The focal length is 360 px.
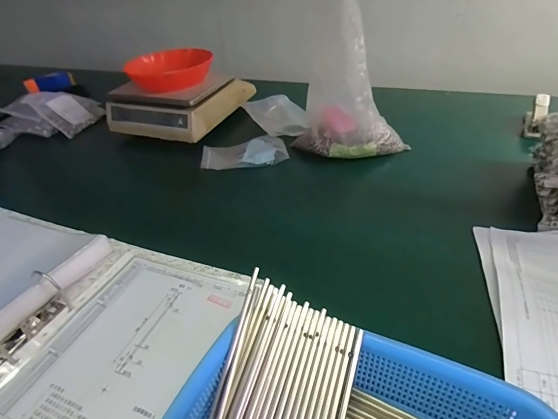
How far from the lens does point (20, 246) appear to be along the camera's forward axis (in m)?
0.528

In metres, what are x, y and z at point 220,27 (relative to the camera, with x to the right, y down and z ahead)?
(-0.265, -0.819, 1.594)

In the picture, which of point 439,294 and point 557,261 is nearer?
point 557,261

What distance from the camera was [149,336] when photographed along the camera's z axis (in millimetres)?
415

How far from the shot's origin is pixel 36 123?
817mm

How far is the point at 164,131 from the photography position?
77.9cm

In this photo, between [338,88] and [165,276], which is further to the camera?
[338,88]

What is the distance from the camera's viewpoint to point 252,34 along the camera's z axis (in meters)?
1.682

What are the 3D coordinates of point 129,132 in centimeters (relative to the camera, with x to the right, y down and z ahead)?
(-34.3, -17.5, 80.6)

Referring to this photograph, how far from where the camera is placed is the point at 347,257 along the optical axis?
0.741 metres

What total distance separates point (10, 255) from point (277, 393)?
448 mm

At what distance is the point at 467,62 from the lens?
5.446 ft

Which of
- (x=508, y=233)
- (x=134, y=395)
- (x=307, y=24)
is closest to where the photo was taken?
(x=134, y=395)

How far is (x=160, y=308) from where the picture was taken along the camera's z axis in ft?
1.464

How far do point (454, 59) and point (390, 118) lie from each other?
0.963 meters

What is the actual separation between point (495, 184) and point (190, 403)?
2.118ft

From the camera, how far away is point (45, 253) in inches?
20.01

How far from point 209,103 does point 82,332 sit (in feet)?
1.815

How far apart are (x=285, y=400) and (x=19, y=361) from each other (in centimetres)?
30.1

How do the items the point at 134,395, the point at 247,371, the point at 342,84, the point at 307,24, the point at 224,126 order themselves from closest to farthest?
the point at 247,371 → the point at 134,395 → the point at 342,84 → the point at 224,126 → the point at 307,24

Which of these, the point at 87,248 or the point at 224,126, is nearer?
the point at 87,248

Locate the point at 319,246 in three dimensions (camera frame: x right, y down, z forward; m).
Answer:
(0.086, 0.079, 0.753)

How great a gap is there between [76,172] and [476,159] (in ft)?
2.877
